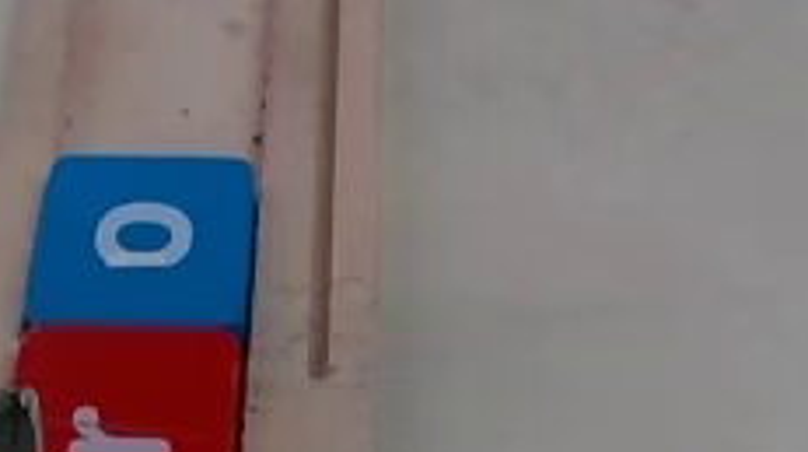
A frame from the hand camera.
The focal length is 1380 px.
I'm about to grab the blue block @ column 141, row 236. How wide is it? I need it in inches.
1.1
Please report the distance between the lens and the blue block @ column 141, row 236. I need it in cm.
18.2
